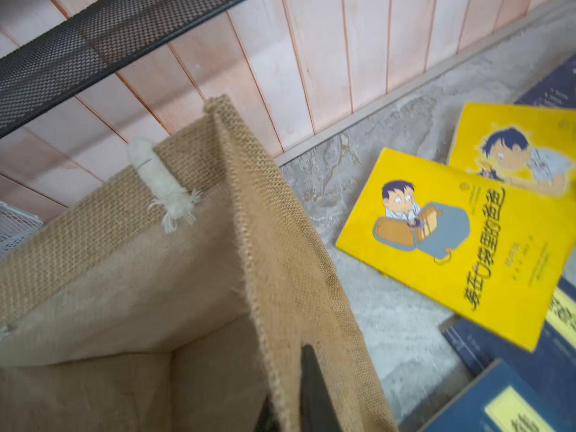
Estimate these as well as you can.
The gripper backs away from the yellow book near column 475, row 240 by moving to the left.
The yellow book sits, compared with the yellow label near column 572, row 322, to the left in the photo.
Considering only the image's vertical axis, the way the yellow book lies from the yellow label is up.
